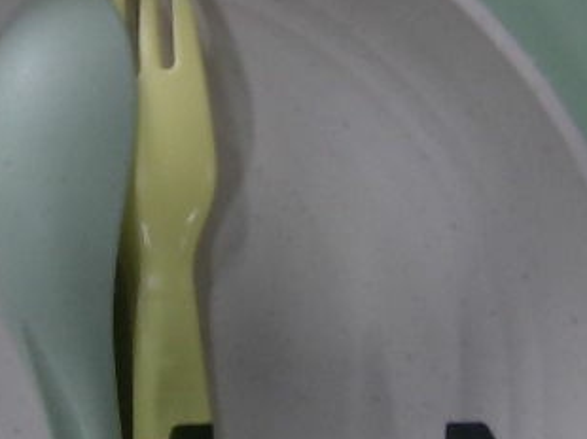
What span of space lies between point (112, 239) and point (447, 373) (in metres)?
0.069

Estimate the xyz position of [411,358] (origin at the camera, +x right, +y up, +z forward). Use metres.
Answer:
(0.023, -0.027, 0.173)

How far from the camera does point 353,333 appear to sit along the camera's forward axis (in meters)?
0.174

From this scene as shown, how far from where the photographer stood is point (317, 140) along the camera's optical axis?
17.0 centimetres

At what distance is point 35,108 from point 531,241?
3.68 inches

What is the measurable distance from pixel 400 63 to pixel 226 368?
0.222 ft

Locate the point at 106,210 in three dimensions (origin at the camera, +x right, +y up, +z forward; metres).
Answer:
(-0.034, 0.002, 0.159)

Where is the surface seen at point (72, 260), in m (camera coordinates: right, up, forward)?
(-0.040, -0.007, 0.158)

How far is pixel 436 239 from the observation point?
0.559 ft

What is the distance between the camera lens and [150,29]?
6.28 inches

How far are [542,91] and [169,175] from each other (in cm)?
6.9

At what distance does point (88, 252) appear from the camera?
0.521 feet

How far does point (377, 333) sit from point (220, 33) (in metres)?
0.066

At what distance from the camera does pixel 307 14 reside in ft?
0.536

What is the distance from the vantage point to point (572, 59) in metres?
0.174

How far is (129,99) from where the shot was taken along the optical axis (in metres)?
0.158

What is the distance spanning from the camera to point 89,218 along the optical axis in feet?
0.517

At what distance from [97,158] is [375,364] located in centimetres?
6.7
